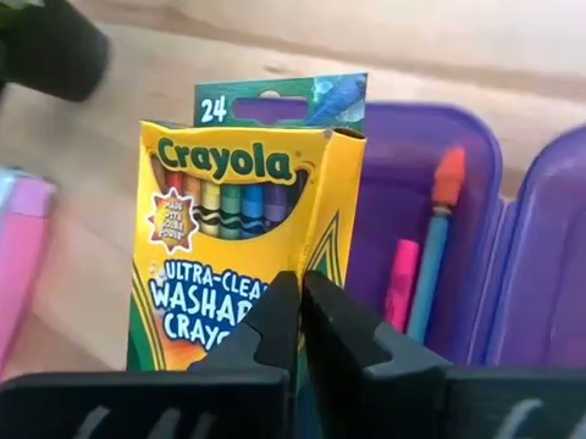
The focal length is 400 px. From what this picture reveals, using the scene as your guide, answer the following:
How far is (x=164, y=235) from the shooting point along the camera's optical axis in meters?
0.13

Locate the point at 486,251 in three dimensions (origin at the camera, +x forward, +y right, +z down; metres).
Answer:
(0.166, 0.078, 0.013)

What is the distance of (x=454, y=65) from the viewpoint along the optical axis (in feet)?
0.62

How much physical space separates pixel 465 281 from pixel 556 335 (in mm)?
35

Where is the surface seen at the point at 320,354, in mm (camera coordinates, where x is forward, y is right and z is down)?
(81, 5, 27)

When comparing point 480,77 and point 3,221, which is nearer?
point 480,77

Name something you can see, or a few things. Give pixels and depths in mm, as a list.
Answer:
- yellow-green crayon box (248, 207): 115 mm
- orange-red cap (449, 179): 175 mm
- pink marker (401, 281): 171 mm

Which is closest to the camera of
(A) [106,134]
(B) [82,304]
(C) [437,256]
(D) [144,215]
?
(D) [144,215]

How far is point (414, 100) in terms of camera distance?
0.19m

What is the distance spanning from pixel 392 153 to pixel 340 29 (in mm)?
80

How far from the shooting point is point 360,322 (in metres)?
0.07

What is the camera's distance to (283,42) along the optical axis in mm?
234

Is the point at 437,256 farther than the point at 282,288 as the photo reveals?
Yes

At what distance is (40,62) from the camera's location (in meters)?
0.26

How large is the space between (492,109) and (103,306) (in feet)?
0.83

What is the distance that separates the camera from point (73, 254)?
28.1 centimetres

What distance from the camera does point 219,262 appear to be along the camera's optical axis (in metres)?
0.12

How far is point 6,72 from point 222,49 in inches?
5.66
